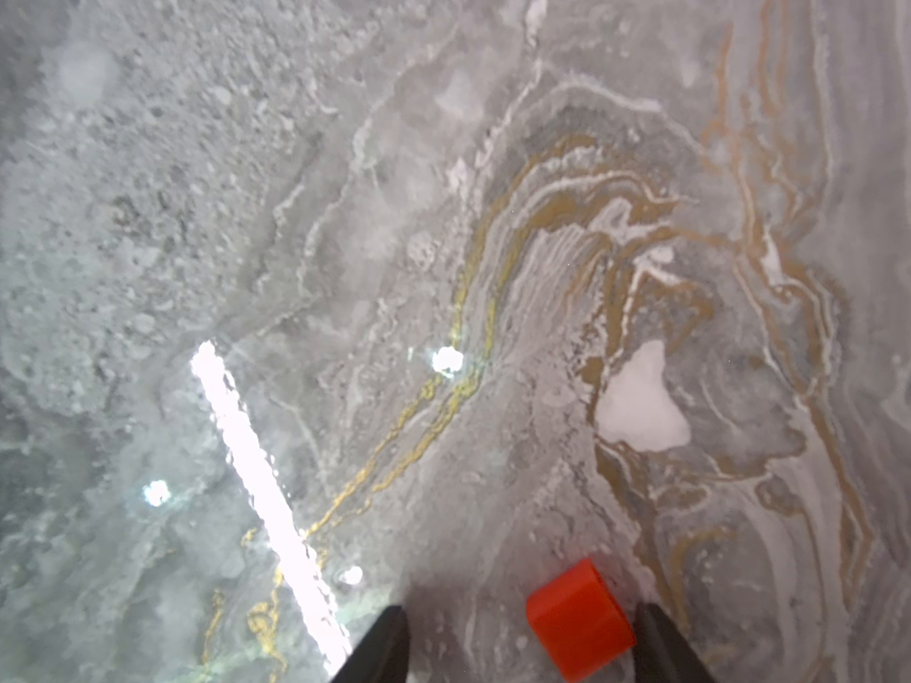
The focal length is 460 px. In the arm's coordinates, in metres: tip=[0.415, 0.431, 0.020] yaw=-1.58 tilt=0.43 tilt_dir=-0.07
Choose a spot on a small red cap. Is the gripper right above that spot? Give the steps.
Small red cap: at (573, 610)
Spot straight below the gripper: (519, 626)
Error right in the image ≈ 0.010 m
Error up in the image ≈ 0.007 m
Image right, in the arm's axes = (cos(yaw), sin(yaw)) = (cos(-1.58), sin(-1.58)) = (-0.009, -1.000)
Image up, in the arm's axes = (-sin(yaw), cos(yaw)) = (1.000, -0.009)
Move = error right × image right + error up × image up = 0.010 × (-0.009, -1.000) + 0.007 × (1.000, -0.009) = (0.007, -0.010) m
Goal = tip + move = (0.415, 0.431) + (0.007, -0.010) = (0.422, 0.421) m
Distance to move = √(0.007² + (-0.010)²) = 0.012 m
Lined up (within 0.02 m)? 0.012 < 0.02, so yes
